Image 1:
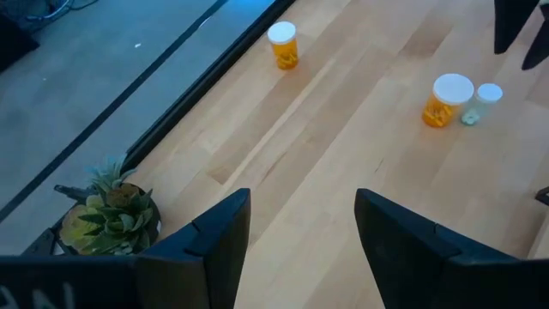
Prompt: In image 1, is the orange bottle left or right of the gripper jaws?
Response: right

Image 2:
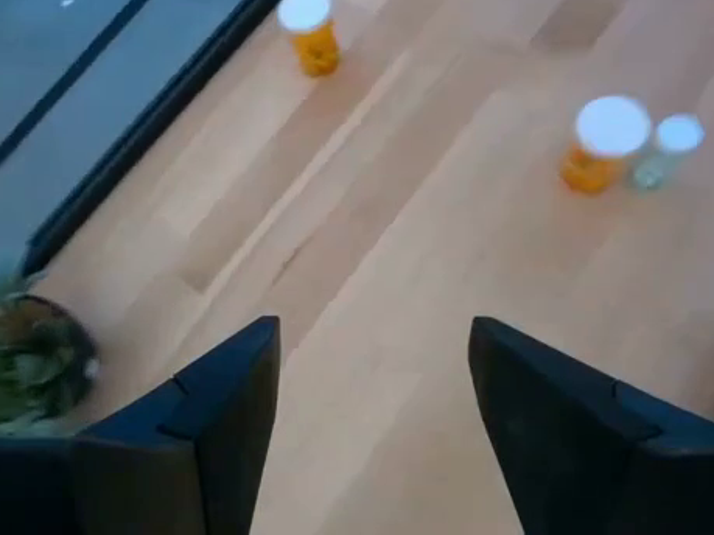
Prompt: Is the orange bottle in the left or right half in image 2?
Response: right

